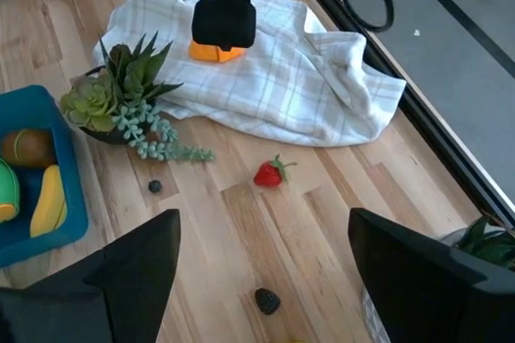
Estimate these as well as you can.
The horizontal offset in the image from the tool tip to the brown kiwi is 0.25 m to the left.
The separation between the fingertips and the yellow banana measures 0.33 m.
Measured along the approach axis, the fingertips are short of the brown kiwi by 0.25 m.
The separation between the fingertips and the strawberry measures 0.27 m.
